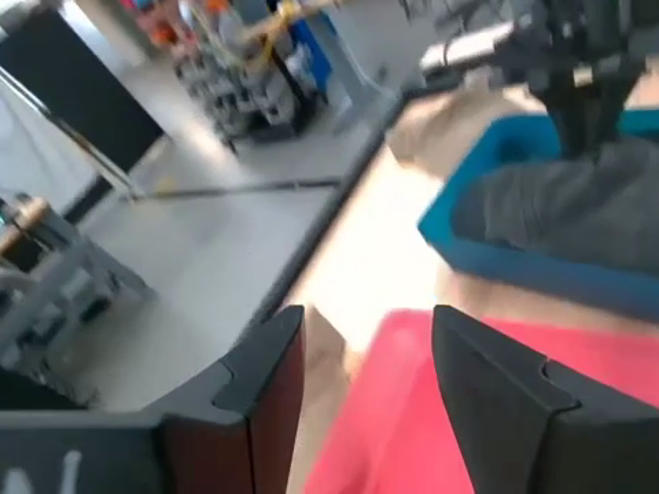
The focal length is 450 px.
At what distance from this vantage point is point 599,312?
36.9cm

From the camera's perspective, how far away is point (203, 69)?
3364mm

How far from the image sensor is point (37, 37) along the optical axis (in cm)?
415.5

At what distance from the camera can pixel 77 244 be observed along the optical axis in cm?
272.4

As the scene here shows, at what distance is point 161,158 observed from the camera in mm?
5128

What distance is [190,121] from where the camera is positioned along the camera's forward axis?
16.809 ft

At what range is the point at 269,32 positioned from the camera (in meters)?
2.565

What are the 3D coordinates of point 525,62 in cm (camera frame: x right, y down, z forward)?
(16.3, -15.4, 36.9)

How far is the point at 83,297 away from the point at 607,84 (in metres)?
3.343

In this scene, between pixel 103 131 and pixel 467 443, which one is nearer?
pixel 467 443

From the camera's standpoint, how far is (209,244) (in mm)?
3058

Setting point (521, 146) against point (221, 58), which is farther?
point (221, 58)

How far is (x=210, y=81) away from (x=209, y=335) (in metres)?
2.105

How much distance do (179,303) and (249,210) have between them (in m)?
0.789

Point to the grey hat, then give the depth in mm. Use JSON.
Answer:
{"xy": [617, 212], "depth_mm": 328}

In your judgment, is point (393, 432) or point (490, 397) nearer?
point (490, 397)

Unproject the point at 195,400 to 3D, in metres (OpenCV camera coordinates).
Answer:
(-0.019, 0.021, 0.062)

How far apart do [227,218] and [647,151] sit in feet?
9.834
